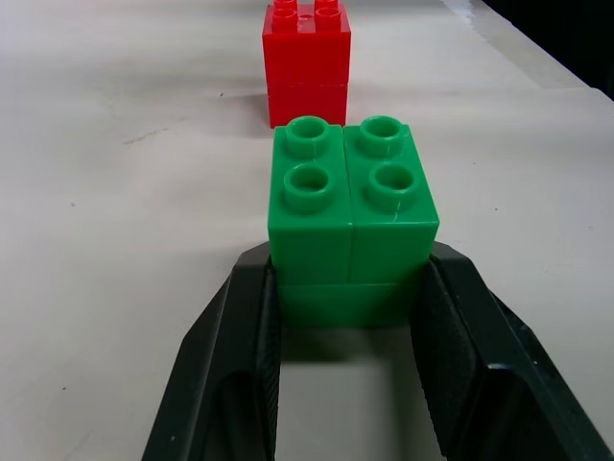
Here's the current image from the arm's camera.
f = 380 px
- Need depth of the green cube located at x=310, y=208 from the camera. A rough figure will do.
- Maybe 73 mm.
- Planning a pinch grasp on the green cube located at x=310, y=208: how wide is it? A rough figure will do.
- It measures about 16 mm.
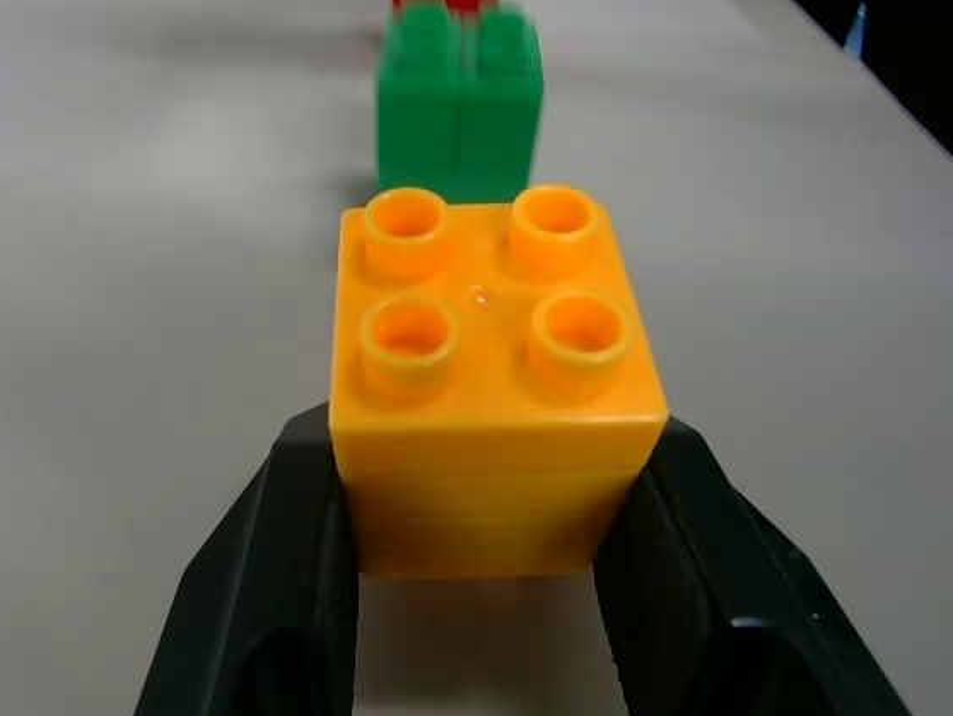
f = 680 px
- Need depth of the orange-yellow cube from the camera. A rough figure will do.
- Maybe 66 mm.
- Planning a pinch grasp on the orange-yellow cube: how wide is it? A rough figure will do.
- It measures about 33 mm.
